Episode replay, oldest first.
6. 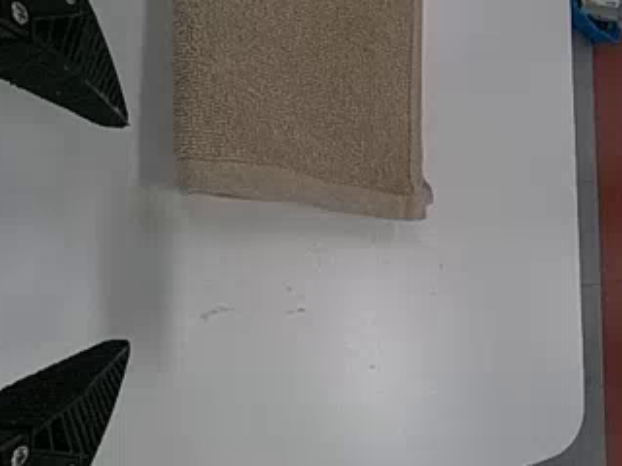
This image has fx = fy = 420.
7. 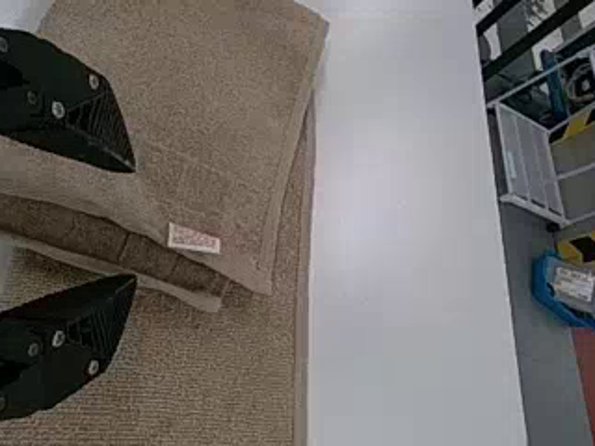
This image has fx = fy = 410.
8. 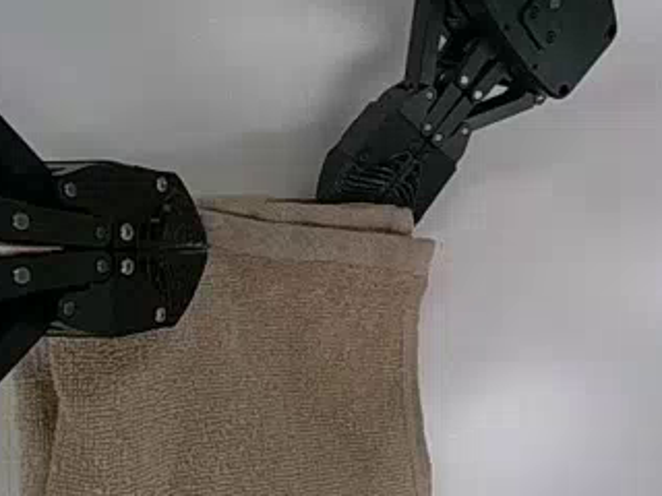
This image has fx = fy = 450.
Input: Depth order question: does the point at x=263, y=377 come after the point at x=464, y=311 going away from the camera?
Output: no
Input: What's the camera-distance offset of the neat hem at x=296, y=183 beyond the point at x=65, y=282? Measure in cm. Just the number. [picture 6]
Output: 4.3
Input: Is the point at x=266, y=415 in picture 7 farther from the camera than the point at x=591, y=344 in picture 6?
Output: no
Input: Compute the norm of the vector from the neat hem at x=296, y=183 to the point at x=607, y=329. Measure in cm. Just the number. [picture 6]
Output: 208.7
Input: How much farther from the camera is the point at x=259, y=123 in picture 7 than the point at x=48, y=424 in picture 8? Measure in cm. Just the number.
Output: 7.5
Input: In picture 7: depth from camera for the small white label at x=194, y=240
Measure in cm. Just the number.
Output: 21.8
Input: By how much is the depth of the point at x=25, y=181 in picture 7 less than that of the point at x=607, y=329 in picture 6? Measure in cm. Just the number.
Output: 164.6
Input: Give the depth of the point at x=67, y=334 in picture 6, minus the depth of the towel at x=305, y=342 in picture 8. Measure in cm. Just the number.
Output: -3.8
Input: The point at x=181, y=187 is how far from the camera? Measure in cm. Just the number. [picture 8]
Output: 18.7
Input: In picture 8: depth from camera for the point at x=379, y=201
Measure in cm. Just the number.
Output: 23.9
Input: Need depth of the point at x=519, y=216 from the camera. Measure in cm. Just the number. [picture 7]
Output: 191.8
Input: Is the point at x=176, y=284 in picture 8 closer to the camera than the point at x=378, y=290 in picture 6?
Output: yes
